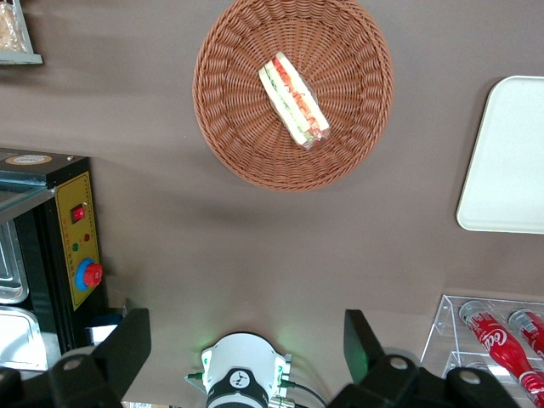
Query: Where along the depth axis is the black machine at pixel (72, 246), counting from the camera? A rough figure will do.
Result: 55 cm.
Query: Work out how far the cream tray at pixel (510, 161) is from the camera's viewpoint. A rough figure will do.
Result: 56 cm.
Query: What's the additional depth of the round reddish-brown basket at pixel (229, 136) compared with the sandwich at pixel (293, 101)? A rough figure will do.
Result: 9 cm.
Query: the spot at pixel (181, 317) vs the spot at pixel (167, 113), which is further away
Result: The spot at pixel (181, 317).
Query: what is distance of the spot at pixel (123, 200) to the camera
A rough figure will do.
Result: 61 cm.
